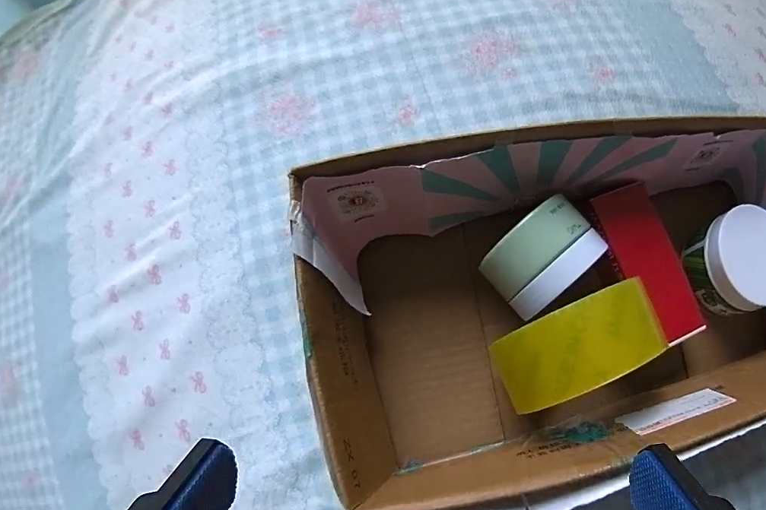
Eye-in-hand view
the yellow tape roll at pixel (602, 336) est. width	1.6 inches
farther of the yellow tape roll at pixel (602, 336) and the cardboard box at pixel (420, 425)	the cardboard box
